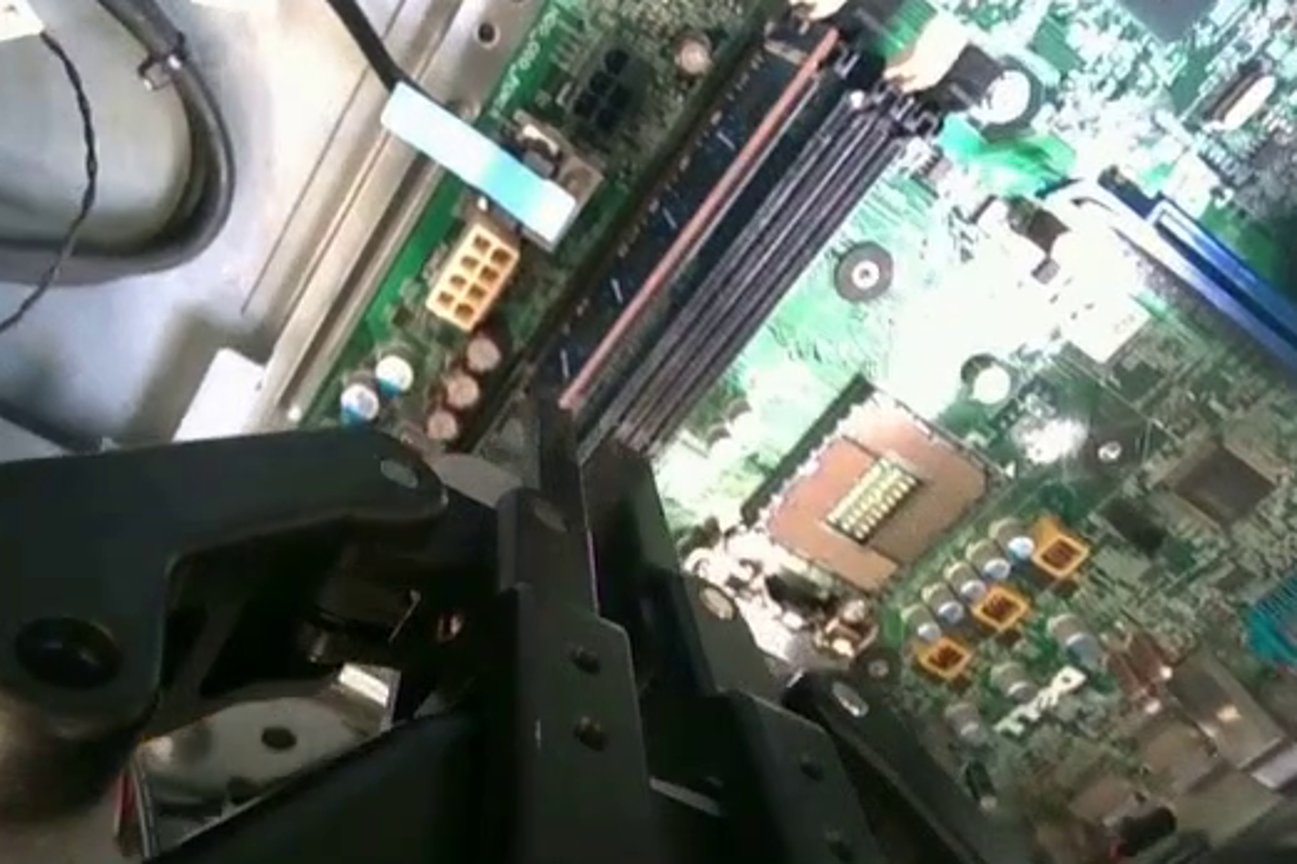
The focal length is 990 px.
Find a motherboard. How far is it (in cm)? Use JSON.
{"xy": [942, 267], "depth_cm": 19.7}
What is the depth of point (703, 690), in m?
0.102
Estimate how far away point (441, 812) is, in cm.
7.7
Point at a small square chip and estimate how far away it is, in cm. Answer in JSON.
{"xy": [1218, 484], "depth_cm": 22.3}
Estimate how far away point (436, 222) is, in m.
0.189
